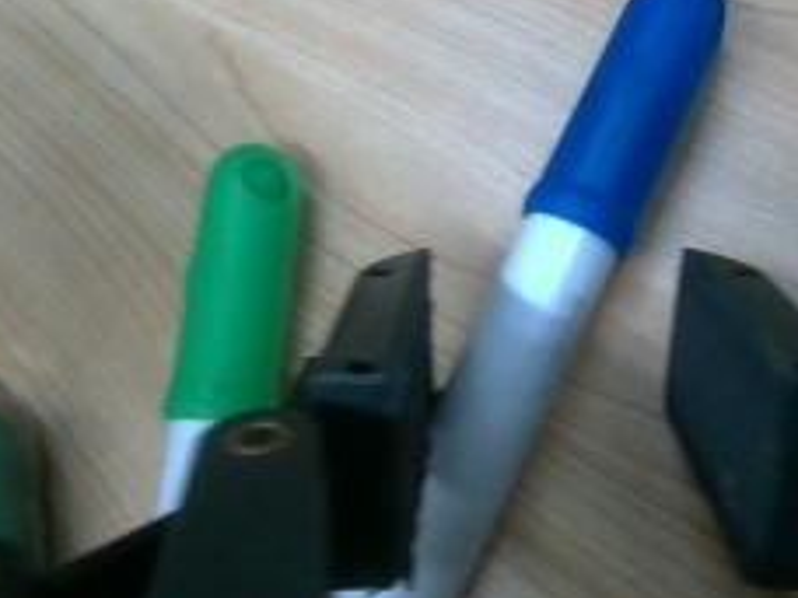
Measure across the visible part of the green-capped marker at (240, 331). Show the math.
Real size ≈ 1.6 cm
Edges: (182, 324), (286, 338)
Size in the image = √((286 − 182)² + (338 − 324)²) = 105 px
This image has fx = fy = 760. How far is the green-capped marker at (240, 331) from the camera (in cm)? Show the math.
Distance = focal length × real size / size in the image = 760 × 1.6 / 105 = 11.6 cm
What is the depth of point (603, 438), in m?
0.111
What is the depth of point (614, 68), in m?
0.115
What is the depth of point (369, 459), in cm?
7.4
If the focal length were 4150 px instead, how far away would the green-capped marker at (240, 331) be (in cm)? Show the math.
Distance = focal length × real size / size in the image = 4150 × 1.6 / 105 = 63.2 cm
